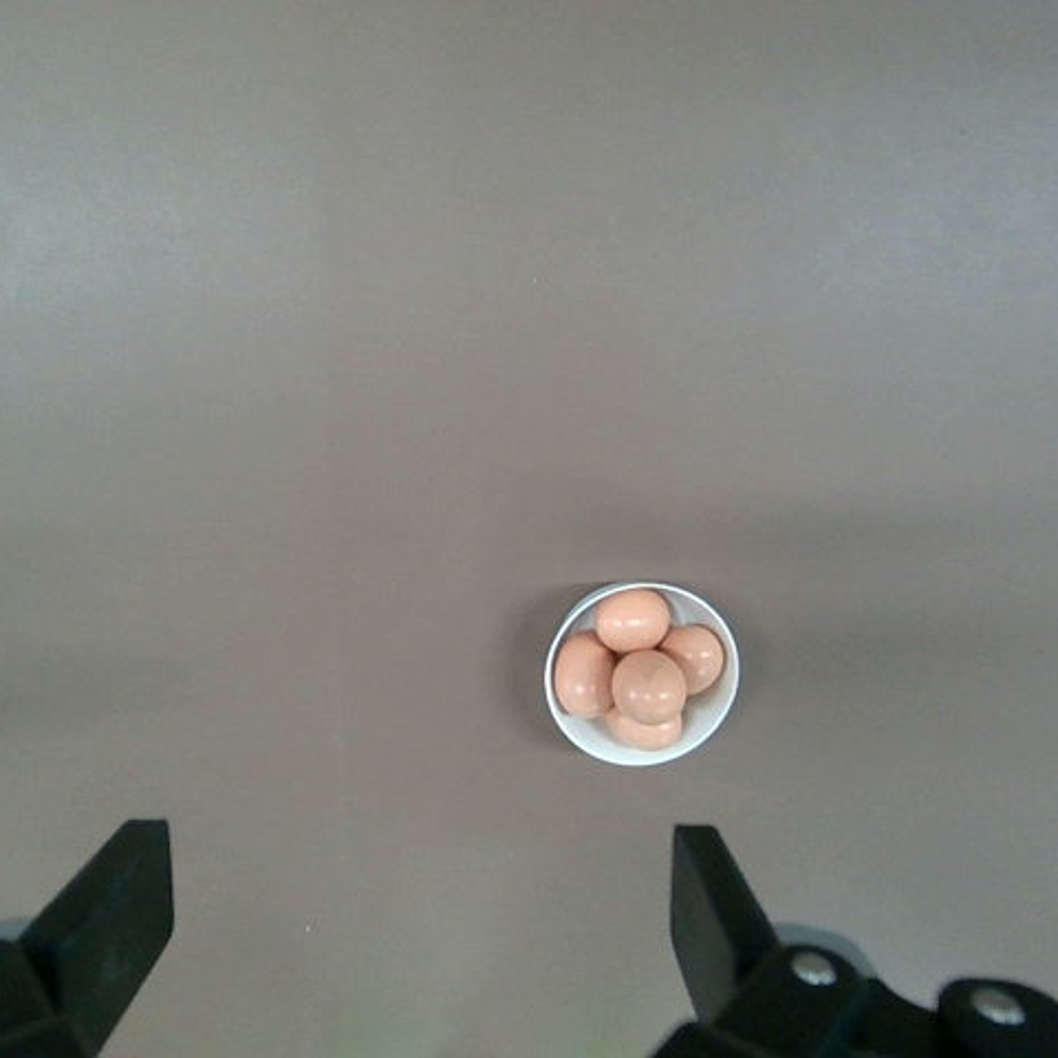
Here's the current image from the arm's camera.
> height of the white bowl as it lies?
1.7 inches
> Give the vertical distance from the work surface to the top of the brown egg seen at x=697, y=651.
1.7 inches
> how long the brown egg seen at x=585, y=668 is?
2.0 inches
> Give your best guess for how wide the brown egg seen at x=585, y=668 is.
1.4 inches
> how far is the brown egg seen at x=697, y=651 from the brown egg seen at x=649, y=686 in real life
1.7 inches
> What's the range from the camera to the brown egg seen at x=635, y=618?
20.0 inches
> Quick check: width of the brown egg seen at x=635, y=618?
1.7 inches
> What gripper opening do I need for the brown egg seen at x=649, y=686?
1.6 inches
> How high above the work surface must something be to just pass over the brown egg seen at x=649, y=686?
2.6 inches
